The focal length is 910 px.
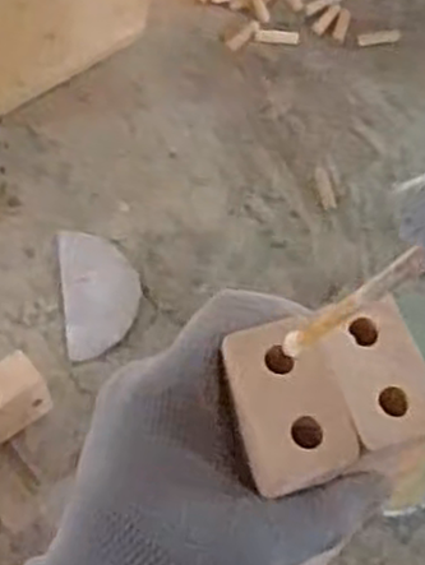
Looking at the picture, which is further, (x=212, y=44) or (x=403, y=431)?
(x=212, y=44)

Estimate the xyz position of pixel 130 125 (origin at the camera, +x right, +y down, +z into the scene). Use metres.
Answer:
(-0.073, -0.140, 0.804)

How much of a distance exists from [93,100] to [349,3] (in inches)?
10.56

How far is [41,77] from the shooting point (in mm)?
796

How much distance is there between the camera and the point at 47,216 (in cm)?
74.6

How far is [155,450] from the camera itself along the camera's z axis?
291 millimetres

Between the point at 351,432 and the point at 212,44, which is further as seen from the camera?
the point at 212,44

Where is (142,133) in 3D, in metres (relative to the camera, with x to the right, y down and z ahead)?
(-0.063, -0.132, 0.799)

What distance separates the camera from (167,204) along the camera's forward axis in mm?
760

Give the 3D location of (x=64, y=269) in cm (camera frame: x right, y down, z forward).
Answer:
(-11.9, -1.0, 72.2)

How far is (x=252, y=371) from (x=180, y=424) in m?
0.03

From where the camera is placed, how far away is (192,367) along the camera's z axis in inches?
11.49

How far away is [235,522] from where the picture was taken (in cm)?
29.0

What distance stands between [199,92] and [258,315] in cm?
56.5

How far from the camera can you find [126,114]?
0.81 metres

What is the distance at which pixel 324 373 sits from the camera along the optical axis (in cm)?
28.2

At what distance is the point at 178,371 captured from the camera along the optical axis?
29.2 cm

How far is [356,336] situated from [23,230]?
0.50 meters

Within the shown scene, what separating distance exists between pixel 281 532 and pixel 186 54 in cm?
63.4

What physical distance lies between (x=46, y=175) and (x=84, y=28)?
0.13 metres
